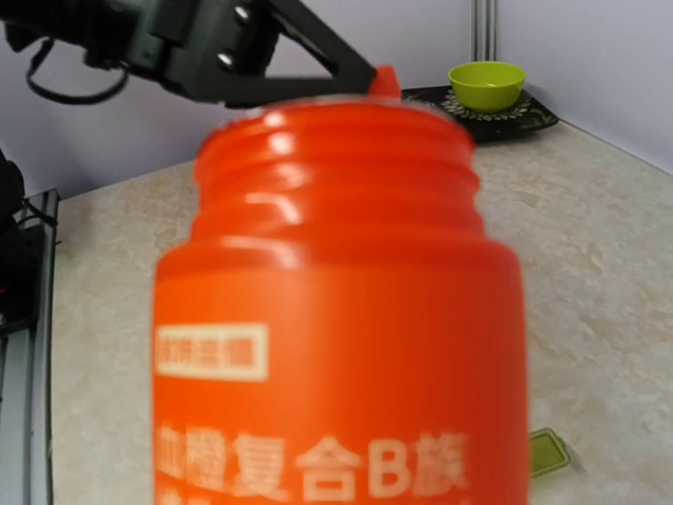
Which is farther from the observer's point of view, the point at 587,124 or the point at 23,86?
the point at 587,124

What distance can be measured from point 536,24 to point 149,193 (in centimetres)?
62.8

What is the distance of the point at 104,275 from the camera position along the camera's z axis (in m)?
0.537

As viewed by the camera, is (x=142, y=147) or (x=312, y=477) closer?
(x=312, y=477)

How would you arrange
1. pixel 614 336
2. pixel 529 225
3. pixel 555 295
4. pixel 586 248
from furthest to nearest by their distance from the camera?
pixel 529 225 > pixel 586 248 > pixel 555 295 > pixel 614 336

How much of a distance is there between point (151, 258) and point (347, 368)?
54.0cm

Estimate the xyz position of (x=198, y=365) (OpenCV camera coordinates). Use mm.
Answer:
(-14, 12, 56)

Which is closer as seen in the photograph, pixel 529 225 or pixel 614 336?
pixel 614 336

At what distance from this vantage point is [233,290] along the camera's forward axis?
55 millimetres

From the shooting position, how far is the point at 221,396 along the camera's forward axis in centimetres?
5.3

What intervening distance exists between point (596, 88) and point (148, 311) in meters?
0.652

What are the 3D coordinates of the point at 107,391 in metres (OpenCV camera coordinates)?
(-0.179, 0.111, 0.404)

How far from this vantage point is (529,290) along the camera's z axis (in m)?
0.452

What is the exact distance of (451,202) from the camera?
2.43 inches

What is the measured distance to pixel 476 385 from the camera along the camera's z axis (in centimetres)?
5.4

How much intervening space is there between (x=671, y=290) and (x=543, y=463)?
0.238m

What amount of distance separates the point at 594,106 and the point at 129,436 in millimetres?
716

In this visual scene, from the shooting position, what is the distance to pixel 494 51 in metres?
0.888

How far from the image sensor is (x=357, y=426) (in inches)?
1.93

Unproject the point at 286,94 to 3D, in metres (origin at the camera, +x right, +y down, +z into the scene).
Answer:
(-0.020, -0.070, 0.232)

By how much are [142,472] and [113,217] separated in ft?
1.253

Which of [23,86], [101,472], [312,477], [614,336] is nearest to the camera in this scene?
[312,477]

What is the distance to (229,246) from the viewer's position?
0.058 meters
